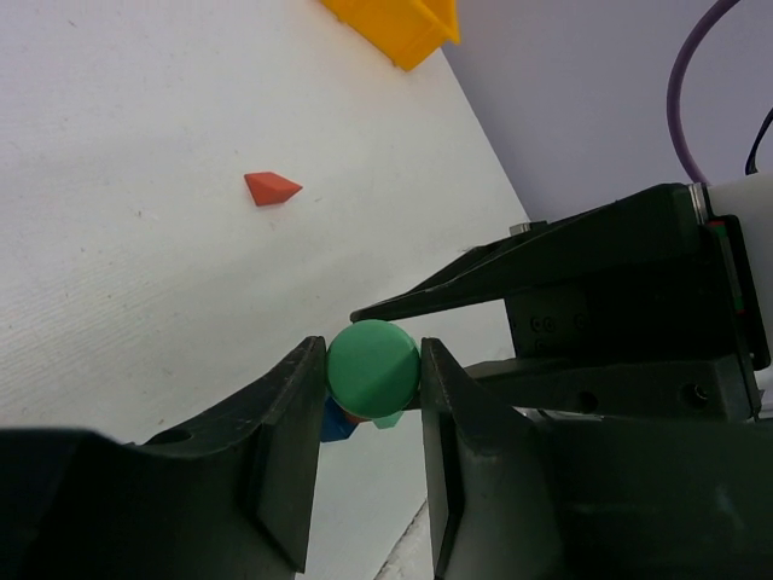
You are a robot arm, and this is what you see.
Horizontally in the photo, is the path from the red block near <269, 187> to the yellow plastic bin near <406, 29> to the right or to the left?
right
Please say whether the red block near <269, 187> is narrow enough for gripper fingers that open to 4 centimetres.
yes
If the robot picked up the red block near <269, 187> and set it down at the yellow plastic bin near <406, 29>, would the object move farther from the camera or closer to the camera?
farther
